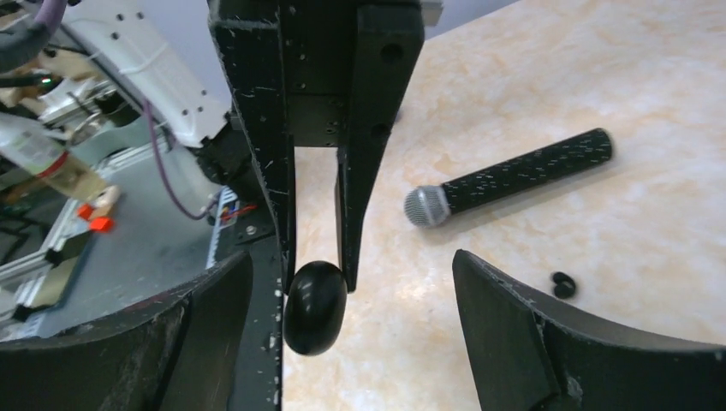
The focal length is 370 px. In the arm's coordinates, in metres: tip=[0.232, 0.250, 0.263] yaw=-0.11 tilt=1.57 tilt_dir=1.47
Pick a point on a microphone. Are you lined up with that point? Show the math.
Microphone: pixel (575, 154)
Where the gripper would land if it went straight down: (453, 401)
Error right in the image ≈ 0.172 m
Error up in the image ≈ 0.219 m
Image right, in the arm's axes = (cos(yaw), sin(yaw)) = (cos(-0.11), sin(-0.11)) = (0.994, -0.110)
Image up, in the arm's axes = (-sin(yaw), cos(yaw)) = (0.110, 0.994)
Move = error right × image right + error up × image up = 0.172 × (0.994, -0.110) + 0.219 × (0.110, 0.994) = (0.195, 0.199) m
Target = tip + move = (0.232, 0.250) + (0.195, 0.199) = (0.427, 0.449) m
Length of the move = √(0.195² + 0.199²) = 0.279 m
Lined up (within 0.02 m)? 0.279 ≥ 0.02, so no
